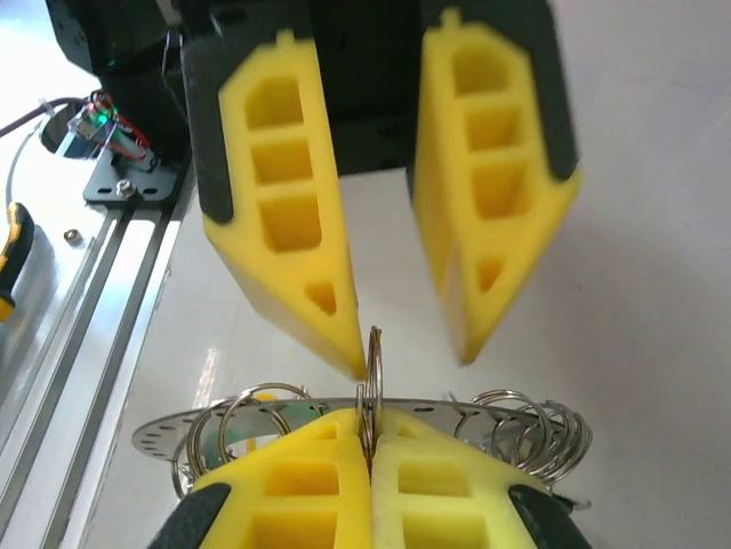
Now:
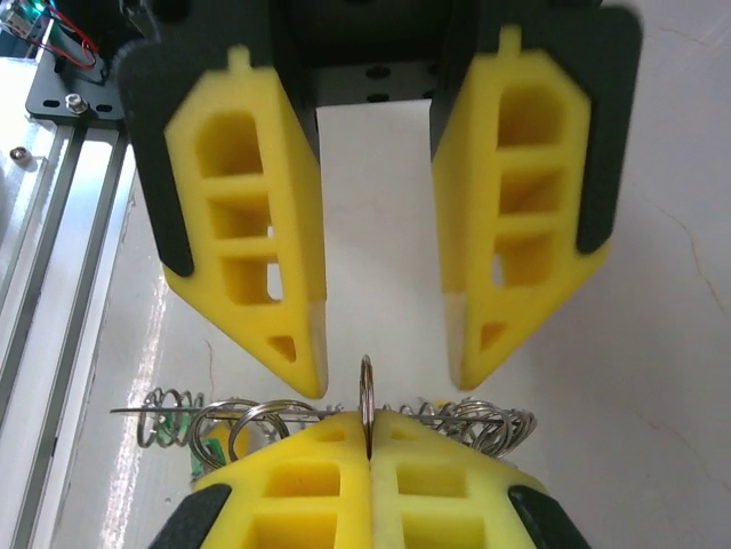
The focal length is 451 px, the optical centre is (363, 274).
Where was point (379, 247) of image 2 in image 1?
[416, 304]
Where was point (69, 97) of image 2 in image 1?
[120, 183]
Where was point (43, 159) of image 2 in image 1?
[92, 239]
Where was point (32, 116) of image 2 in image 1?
[87, 203]
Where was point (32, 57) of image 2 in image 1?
[94, 157]
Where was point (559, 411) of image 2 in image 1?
[647, 483]
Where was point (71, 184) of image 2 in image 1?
[114, 260]
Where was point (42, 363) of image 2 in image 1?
[65, 434]
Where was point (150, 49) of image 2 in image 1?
moved
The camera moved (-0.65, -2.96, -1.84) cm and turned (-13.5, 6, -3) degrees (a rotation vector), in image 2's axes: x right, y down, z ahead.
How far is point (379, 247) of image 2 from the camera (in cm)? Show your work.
In image 1: (416, 304)
Lens distortion: small
Without the rotation = (416, 304) rotated by (13.5, -6, 3) degrees = (370, 199)
Shift in y = 199 - 247 = -48 px
Pixels from centre = 199 - 274 = -75 px
Depth = (focal length * move down - pixels from centre * move ahead) / shift = (451 * (-2.96) - (-75) * (-1.84)) / (-48) = (-1334.96 - 138) / (-48) = -1472.96 / (-48) = 30.7 cm
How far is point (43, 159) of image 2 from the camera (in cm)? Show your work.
In image 1: (92, 239)
Lens distortion: small
Without the rotation = (92, 239) rotated by (13.5, -6, 3) degrees = (11, 103)
Shift in y = 103 - 159 = -56 px
Pixels from centre = 103 - 274 = -171 px
Depth = (focal length * move down - pixels from centre * move ahead) / shift = (451 * (-2.96) - (-171) * (-1.84)) / (-56) = (-1334.96 - 314.64) / (-56) = -1649.6 / (-56) = 29.5 cm
